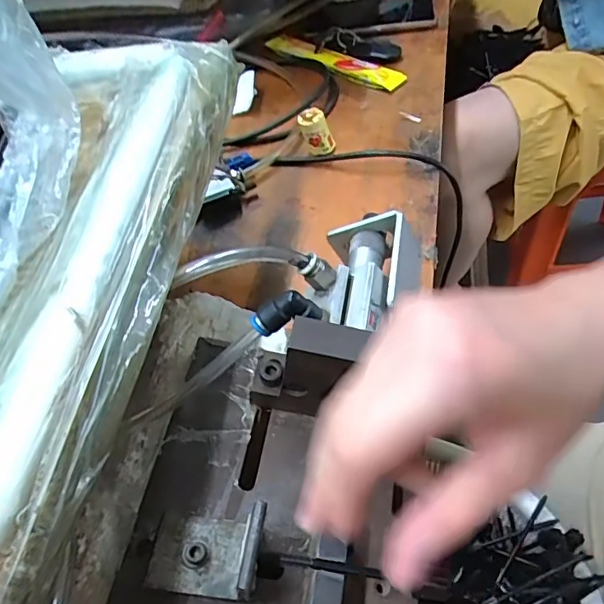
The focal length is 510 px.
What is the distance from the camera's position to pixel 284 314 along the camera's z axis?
0.261m

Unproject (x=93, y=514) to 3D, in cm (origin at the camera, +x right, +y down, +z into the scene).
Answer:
(-10.8, 11.2, 26.9)

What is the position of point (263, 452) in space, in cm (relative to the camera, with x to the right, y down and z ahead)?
(-2.1, 8.5, 28.4)

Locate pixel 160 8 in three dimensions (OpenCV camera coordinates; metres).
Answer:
(-0.162, -0.340, 0.646)

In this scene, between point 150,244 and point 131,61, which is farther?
point 131,61

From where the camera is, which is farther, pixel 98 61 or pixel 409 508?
pixel 98 61

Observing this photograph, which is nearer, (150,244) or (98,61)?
(150,244)

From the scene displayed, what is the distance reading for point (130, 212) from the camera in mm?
262

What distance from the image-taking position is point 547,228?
3.318 ft

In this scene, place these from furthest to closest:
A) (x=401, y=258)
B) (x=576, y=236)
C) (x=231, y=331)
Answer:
(x=576, y=236) > (x=231, y=331) > (x=401, y=258)

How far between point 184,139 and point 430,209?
22.7 centimetres

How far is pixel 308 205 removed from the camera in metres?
0.480

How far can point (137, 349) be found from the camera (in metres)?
0.230

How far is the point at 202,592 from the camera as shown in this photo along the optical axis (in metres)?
0.234

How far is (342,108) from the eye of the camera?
57.4 centimetres

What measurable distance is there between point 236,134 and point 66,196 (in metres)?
0.321

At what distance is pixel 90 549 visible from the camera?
259 mm

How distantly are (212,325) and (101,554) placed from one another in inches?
5.97

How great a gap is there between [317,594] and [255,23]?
661 millimetres

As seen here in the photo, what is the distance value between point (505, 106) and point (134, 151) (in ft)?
1.778

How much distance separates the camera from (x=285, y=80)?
630mm

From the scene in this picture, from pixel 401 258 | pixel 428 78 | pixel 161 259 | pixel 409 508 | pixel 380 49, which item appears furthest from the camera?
pixel 380 49

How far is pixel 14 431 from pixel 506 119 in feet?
2.185
